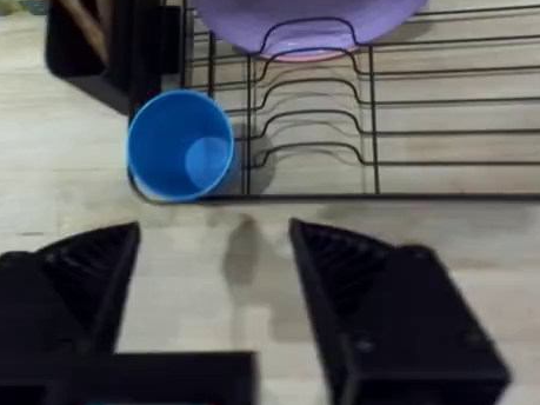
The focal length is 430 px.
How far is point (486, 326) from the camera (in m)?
0.350
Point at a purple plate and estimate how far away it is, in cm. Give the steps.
Location: (241, 11)
Endpoints: (205, 23), (401, 23)
Span in pixels = 401 - 205 = 196 px
Real span ≈ 16.2 cm
Depth = focal length * real span / span in pixels = 430 * 16.2 / 196 = 35.5 cm
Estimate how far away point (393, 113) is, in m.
0.389
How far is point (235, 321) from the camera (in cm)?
38.7
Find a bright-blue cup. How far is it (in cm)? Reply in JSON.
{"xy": [181, 139], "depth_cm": 37.4}
